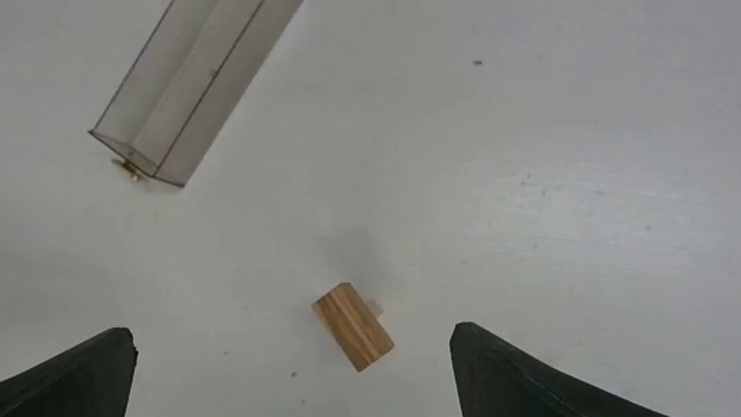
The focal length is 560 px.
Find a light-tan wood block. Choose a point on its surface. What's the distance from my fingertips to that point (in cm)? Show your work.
Where the fingertips would meet: at (291, 335), depth ≈ 14.9 cm
Light-tan wood block: at (350, 319), depth ≈ 39.8 cm
Ahead = object depth − fingertip depth = 39.8 − 14.9 = 24.9 cm
Right of the fingertips ≈ 3.4 cm
Down from the fingertips ≈ 2.1 cm
Straight-line distance = √(ahead² + right² + down²) = √(24.9² + 3.4² + 2.1²) = 25.2 cm
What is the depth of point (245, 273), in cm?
53.0
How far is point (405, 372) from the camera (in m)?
0.490
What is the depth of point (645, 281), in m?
0.445
